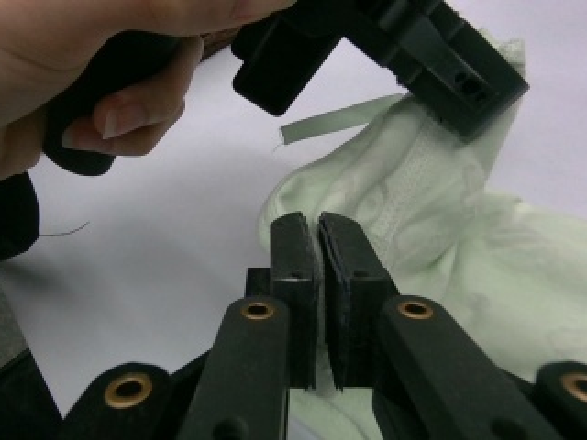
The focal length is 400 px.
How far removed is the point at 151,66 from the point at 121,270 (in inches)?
4.19

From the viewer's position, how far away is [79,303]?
0.590 ft

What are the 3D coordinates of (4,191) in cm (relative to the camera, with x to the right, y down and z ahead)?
(-11.1, -1.1, 14.7)

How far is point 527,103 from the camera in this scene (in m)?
0.220

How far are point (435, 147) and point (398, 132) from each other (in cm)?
1.0

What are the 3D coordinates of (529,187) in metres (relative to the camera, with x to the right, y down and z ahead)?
(0.103, -0.014, 0.178)

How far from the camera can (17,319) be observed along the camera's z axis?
0.180 m

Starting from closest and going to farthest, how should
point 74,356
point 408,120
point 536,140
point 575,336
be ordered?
point 408,120
point 575,336
point 74,356
point 536,140

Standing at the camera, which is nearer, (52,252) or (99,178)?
(52,252)

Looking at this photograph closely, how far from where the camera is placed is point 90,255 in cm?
19.9

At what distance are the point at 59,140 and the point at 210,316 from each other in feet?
0.283

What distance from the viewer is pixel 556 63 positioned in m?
0.241

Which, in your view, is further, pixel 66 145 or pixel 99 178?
pixel 99 178

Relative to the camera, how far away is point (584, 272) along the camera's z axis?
5.73 inches

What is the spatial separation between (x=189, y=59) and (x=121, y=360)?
118 millimetres

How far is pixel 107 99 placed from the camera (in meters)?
0.115

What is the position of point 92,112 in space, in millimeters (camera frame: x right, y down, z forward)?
(-63, -34, 122)

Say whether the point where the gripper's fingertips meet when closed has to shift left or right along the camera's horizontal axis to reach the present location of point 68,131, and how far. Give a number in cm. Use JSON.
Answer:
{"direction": "left", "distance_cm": 7.6}

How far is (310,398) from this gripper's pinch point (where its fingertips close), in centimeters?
5.7

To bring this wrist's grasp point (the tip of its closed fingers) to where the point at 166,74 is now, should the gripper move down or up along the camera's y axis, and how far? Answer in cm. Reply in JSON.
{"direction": "up", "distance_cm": 5.2}

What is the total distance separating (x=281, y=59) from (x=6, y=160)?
0.298 ft

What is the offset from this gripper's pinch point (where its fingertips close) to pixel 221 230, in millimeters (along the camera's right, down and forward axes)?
(-40, -1, 82)

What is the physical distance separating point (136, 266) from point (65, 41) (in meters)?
0.123

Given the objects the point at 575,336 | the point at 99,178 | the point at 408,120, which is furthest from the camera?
the point at 99,178

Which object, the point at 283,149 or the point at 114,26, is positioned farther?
the point at 283,149

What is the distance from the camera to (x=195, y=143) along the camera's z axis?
0.252 metres

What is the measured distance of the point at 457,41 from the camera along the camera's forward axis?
0.359 ft
